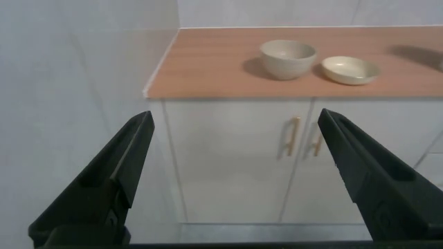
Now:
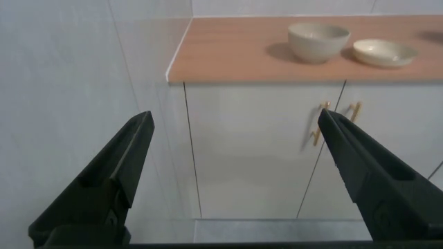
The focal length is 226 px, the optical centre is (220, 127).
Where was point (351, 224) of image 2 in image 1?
[335, 228]
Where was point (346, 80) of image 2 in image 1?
[315, 97]
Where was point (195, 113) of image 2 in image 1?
[175, 125]
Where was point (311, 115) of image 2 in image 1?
[283, 128]
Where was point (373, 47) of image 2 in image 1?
[342, 64]
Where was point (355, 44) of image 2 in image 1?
[324, 62]
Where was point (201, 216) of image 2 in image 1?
[186, 221]
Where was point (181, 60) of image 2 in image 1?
[161, 76]
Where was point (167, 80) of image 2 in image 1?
[146, 96]
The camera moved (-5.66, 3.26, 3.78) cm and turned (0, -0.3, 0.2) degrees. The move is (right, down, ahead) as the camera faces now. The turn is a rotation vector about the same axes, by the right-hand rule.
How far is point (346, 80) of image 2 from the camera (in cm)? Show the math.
Match in image 1: (315, 97)
Lens distortion: small
Corrected for the turn = (315, 97) rotated by (0, 0.3, -0.2) degrees = (316, 97)
Parallax in x = 316 - 346 = -30 px
Pixels from centre = 316 - 220 = 96 px
Depth = (focal length * move right - pixels from centre * move ahead) / parallax = (226 * (-5.66) - 96 * 3.78) / (-30) = (-1279.16 - 362.88) / (-30) = -1642.04 / (-30) = 54.7 cm
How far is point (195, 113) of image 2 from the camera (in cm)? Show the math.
Match in image 1: (175, 125)
Lens distortion: small
Corrected for the turn = (175, 125) rotated by (0, 0.3, -0.2) degrees = (176, 125)
Parallax in x = 176 - 195 = -19 px
Pixels from centre = 176 - 220 = -44 px
Depth = (focal length * move right - pixels from centre * move ahead) / parallax = (226 * (-5.66) - (-44) * 3.78) / (-19) = (-1279.16 - (-166.32)) / (-19) = -1112.84 / (-19) = 58.6 cm
